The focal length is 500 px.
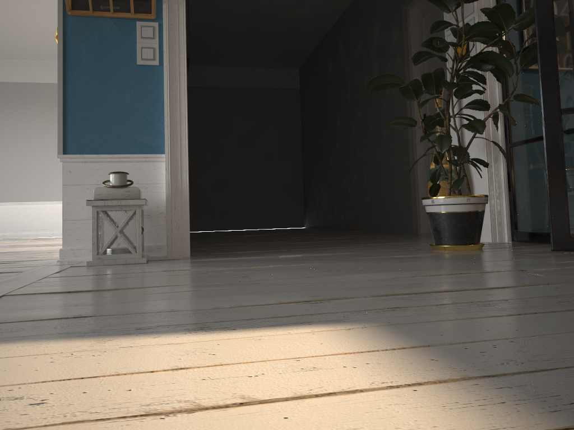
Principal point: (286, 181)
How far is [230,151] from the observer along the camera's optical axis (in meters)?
9.02

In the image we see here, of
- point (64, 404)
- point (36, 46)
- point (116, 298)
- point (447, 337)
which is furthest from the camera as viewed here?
point (36, 46)

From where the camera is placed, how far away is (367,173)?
6.04 metres

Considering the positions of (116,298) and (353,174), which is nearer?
(116,298)

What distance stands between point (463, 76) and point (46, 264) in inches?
100

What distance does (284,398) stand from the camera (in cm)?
58

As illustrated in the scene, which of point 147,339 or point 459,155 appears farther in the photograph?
point 459,155

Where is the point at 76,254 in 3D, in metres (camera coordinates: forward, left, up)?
(2.74, 1.16, -0.41)

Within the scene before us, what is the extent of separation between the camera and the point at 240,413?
54 centimetres

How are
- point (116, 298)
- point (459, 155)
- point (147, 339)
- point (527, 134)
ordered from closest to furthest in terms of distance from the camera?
point (147, 339) < point (116, 298) < point (459, 155) < point (527, 134)

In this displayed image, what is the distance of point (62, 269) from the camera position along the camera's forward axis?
2.28m

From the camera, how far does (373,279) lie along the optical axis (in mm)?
1613

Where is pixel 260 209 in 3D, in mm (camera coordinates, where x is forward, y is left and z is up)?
(9051, 476, -511)

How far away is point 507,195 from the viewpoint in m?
3.28

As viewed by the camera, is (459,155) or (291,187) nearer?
(459,155)

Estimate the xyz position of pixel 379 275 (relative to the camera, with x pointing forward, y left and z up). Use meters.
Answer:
(1.68, -0.31, -0.32)

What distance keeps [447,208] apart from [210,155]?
6692mm

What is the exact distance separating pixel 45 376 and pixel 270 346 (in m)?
0.33

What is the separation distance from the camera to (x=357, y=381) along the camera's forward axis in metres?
0.63

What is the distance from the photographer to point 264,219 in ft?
29.7

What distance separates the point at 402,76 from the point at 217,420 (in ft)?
16.1

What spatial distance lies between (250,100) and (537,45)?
710 centimetres

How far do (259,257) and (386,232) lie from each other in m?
3.16
